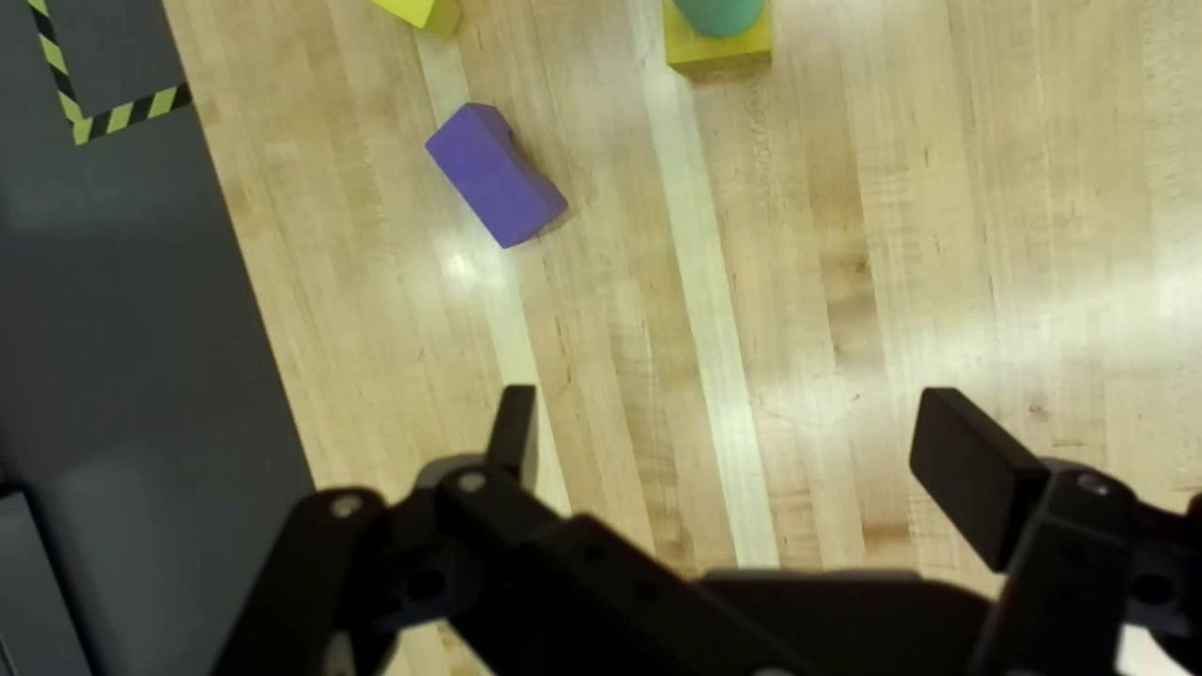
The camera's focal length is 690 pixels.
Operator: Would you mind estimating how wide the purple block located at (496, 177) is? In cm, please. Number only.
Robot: 4.2
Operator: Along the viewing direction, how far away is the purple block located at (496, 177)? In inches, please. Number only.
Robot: 15.2
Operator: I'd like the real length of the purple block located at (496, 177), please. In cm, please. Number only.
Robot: 8.0
